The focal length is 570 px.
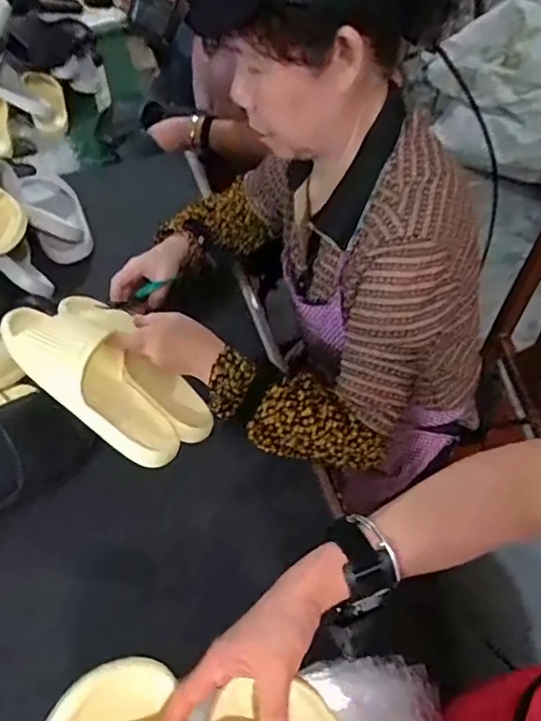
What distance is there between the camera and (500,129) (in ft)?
8.526

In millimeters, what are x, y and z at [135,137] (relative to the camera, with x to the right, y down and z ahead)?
(-309, -475, 1401)

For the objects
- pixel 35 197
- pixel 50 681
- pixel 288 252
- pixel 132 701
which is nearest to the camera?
pixel 132 701

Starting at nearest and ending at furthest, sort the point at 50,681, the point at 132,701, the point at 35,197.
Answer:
the point at 132,701 < the point at 50,681 < the point at 35,197

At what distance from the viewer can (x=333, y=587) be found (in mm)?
376

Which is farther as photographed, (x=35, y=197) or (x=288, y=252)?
(x=35, y=197)

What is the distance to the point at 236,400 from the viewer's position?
2.299ft

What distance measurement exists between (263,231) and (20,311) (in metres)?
0.459

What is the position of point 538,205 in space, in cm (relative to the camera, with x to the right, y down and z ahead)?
(99.4, -53.5, 235.4)

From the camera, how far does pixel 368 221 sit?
0.712 m

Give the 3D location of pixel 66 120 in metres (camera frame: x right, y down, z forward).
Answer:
(-0.537, -0.595, 1.620)

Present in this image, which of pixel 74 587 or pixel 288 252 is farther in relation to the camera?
pixel 288 252

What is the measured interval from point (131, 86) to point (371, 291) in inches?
48.60

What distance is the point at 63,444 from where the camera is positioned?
670 millimetres

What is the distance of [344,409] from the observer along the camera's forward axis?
0.702 m

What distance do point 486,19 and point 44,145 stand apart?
186.4cm

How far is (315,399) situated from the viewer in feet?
2.322

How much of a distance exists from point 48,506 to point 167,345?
24.3 centimetres

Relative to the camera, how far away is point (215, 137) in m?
1.431

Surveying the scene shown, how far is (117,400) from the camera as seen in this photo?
0.683m

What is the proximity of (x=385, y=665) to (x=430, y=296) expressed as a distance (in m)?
0.407

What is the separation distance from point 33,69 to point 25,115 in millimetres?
148

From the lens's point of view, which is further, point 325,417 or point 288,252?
point 288,252
